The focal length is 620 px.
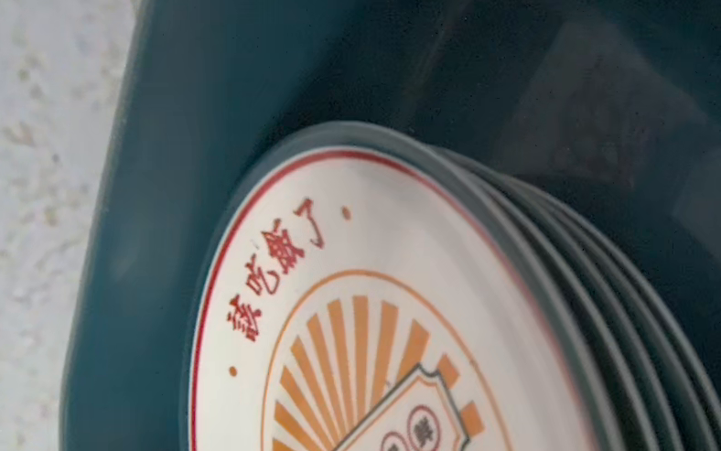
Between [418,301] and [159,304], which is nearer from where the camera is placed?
[418,301]

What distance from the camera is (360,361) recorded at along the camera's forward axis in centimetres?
15.1

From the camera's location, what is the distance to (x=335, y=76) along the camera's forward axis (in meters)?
0.183

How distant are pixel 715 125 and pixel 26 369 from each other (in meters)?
0.275

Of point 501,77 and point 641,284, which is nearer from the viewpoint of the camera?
point 641,284

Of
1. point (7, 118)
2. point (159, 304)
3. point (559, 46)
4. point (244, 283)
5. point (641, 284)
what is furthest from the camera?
point (7, 118)

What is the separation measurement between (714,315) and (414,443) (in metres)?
0.070

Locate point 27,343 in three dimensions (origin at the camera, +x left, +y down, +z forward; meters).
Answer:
(0.135, 0.048, 0.274)

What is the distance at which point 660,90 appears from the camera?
12.7cm

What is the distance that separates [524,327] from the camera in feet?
0.342

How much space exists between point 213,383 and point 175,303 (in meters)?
0.029

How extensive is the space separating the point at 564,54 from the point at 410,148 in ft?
0.159

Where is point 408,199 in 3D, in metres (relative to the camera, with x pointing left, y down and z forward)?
(-0.011, -0.004, 0.132)

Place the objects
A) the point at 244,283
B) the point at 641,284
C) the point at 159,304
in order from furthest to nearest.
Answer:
the point at 159,304 → the point at 244,283 → the point at 641,284

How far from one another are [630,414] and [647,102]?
0.221 feet

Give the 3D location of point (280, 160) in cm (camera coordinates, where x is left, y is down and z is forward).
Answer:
(1.9, -1.4, 16.6)

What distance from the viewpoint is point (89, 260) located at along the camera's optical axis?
0.201 metres

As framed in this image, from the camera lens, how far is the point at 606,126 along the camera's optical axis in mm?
140

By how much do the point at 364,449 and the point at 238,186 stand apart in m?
0.086

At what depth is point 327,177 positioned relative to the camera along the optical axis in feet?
0.501

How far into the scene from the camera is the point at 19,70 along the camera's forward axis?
0.798ft

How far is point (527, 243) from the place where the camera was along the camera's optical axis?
112 millimetres
